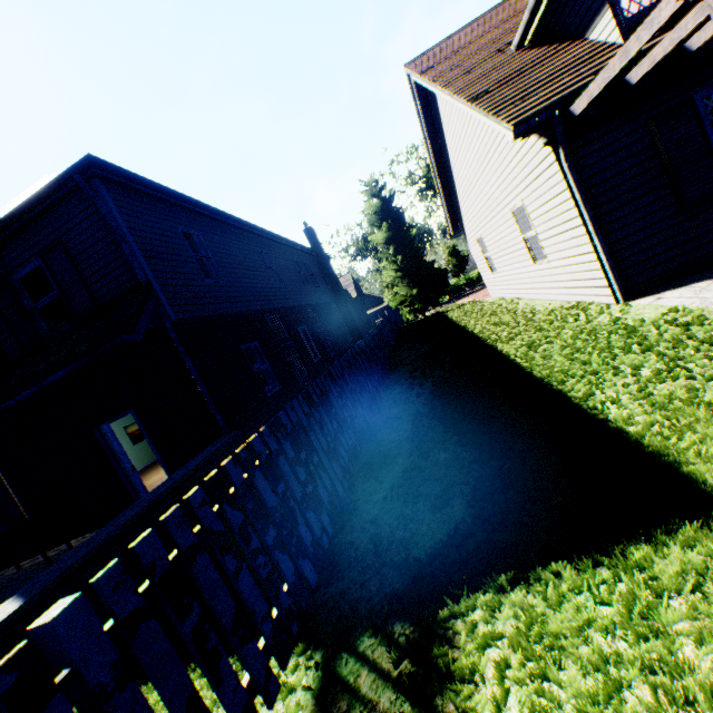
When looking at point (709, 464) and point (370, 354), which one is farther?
point (370, 354)

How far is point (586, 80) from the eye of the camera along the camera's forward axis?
559cm

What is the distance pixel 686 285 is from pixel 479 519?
5.44m

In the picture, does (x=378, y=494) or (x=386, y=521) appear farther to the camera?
(x=378, y=494)

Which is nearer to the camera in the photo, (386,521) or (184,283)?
(386,521)

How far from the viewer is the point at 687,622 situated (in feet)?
5.22

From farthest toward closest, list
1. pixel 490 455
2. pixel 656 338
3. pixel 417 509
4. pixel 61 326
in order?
pixel 61 326 → pixel 656 338 → pixel 490 455 → pixel 417 509

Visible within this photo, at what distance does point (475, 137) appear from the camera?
357 inches

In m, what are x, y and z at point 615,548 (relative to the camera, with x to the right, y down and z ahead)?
(1.46, 1.09, 2.02)

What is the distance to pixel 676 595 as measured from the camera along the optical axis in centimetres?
169

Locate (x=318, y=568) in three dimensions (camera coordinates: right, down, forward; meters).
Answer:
(-0.32, 1.77, 2.96)

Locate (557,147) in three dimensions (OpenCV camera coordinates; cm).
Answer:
(336, -350, 596)

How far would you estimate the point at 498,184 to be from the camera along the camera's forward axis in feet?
29.5

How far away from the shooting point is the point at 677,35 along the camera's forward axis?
4207 mm

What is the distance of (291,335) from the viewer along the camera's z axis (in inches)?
533

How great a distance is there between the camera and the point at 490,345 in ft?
23.8

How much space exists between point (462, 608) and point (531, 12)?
9.18 metres

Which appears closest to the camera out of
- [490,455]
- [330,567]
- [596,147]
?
[330,567]

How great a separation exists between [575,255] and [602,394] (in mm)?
4297

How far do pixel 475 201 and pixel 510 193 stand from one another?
3388mm

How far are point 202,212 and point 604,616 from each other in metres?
12.1

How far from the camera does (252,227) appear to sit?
542 inches

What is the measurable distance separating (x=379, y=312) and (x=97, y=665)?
6317cm
